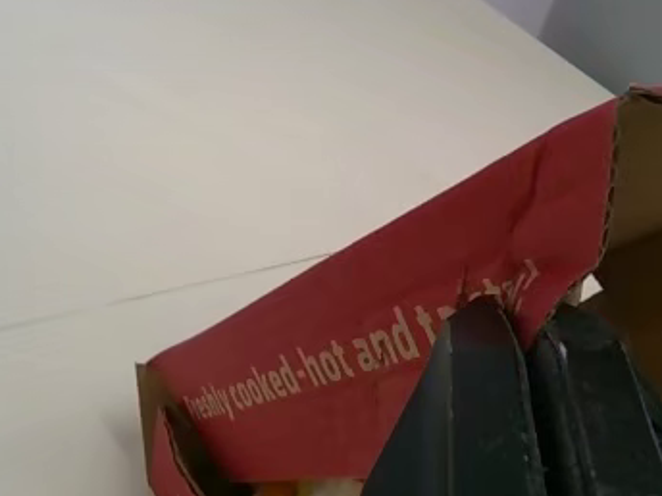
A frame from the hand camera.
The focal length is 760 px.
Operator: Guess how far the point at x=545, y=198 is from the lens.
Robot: The point at x=545, y=198 sits 3.5 in from the camera.
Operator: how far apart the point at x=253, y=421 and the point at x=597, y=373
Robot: The segment joining the point at x=253, y=421 and the point at x=597, y=373 has a length of 5.2 in.
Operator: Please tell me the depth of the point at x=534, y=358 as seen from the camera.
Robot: From the lens, the point at x=534, y=358 is about 3.0 in away.
